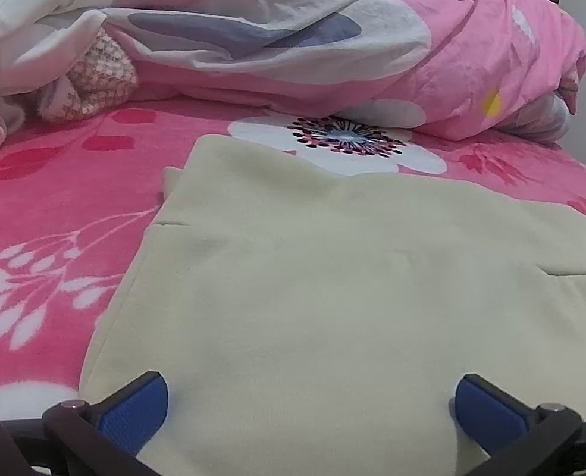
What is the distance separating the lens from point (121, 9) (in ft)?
1.39

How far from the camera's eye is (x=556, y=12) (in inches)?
30.39

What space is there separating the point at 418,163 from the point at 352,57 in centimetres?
13.6

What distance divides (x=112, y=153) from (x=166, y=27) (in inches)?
7.02

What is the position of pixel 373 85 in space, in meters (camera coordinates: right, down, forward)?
(0.088, -0.172, 0.477)

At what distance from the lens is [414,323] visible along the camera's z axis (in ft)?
0.56

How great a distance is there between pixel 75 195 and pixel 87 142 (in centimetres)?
10.6

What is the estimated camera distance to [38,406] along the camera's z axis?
0.13 m

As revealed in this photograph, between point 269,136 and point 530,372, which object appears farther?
point 269,136

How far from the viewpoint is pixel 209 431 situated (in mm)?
121

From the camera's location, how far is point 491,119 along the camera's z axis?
2.040 ft

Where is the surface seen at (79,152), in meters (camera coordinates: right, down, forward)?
(-0.171, -0.071, 0.325)

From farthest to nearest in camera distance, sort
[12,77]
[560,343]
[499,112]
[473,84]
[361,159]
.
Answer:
[499,112], [473,84], [361,159], [12,77], [560,343]

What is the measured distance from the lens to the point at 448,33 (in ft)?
1.63

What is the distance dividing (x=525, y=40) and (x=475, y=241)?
0.63 metres

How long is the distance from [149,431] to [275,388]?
0.04m

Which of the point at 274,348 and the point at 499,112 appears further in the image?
the point at 499,112

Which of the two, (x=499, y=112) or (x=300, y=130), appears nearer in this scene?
(x=300, y=130)

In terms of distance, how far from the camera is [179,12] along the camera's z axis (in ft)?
1.39

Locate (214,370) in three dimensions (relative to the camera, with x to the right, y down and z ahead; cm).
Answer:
(-2.6, 4.3, 14.0)

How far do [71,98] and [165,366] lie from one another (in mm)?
339

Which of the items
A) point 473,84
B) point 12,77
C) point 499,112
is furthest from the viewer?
point 499,112

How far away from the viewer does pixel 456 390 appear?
133 mm
